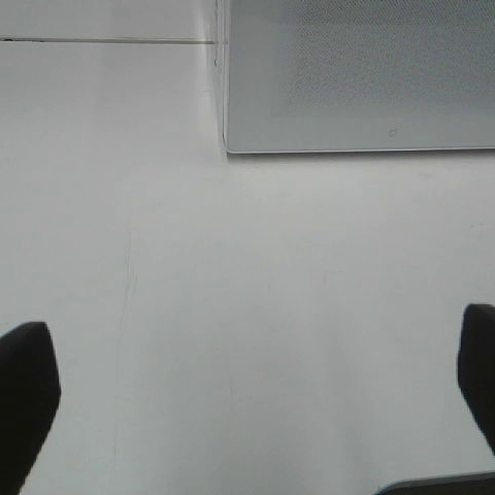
In this image, how far are the gripper's fingertips from the microwave at (397, 77)?
40.7 cm
